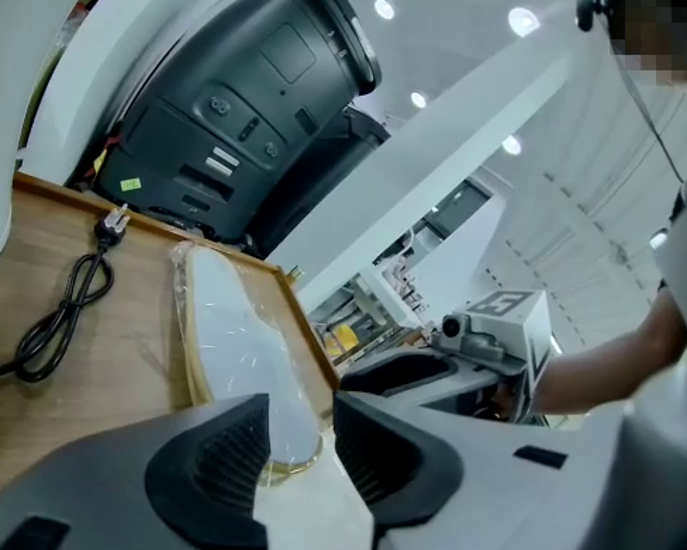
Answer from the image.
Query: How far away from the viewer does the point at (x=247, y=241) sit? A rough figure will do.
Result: 102 cm
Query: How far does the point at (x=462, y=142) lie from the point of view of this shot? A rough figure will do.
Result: 64 cm
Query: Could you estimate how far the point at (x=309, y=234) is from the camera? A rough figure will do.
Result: 80 cm
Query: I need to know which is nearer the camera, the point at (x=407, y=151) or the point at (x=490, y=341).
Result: the point at (x=490, y=341)
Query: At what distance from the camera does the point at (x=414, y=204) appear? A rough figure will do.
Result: 74 cm
